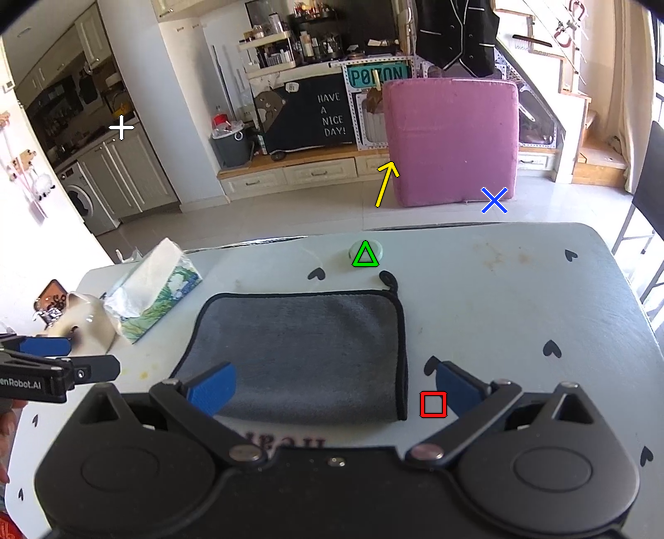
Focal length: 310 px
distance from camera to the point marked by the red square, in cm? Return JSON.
{"answer_cm": 31.6}
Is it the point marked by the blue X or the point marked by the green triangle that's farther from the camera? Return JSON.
{"answer": "point marked by the blue X"}
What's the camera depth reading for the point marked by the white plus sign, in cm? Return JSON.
{"answer_cm": 166.8}
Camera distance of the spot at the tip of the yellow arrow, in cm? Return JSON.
{"answer_cm": 163.7}
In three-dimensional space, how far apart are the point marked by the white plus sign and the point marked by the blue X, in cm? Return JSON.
{"answer_cm": 268.8}
